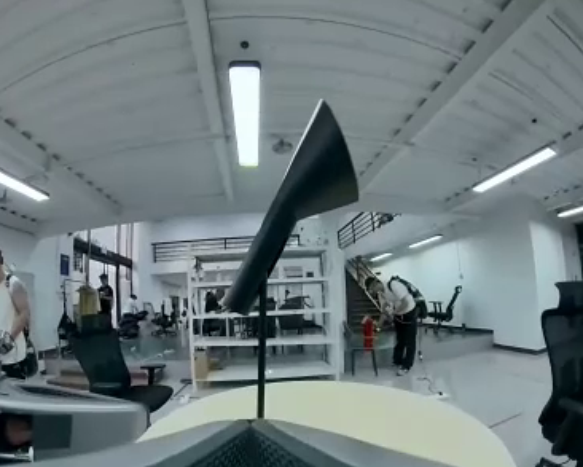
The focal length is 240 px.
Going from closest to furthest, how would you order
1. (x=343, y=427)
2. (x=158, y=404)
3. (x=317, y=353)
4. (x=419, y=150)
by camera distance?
(x=343, y=427), (x=158, y=404), (x=419, y=150), (x=317, y=353)

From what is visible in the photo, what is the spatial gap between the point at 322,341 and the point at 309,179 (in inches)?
127.65

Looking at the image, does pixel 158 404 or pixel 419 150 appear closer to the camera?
pixel 158 404

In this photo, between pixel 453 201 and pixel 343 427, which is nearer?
pixel 343 427

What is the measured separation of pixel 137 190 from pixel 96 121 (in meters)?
1.535

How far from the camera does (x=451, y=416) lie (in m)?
0.590

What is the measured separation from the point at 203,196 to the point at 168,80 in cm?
230.3

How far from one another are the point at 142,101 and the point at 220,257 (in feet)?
7.214

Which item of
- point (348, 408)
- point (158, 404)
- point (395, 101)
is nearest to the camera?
point (348, 408)

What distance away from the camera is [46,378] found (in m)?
2.368

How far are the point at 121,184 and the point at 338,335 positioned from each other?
3.850m

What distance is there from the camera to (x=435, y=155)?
3.185m

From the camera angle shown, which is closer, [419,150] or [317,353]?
[419,150]

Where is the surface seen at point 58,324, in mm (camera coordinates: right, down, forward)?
(-4935, 1635, 3436)

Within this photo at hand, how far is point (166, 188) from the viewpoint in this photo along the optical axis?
3.462 meters

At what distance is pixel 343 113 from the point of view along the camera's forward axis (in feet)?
8.243

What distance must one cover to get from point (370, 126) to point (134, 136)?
8.251 ft

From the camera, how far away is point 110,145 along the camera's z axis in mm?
2263

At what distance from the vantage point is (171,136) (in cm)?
243.2

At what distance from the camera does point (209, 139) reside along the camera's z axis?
2.433 metres

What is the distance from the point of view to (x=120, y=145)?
2.311 m

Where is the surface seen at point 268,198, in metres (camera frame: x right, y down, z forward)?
(-0.383, -0.600, 4.174)

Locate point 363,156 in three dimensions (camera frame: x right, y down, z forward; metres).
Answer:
(0.967, -1.036, 3.310)
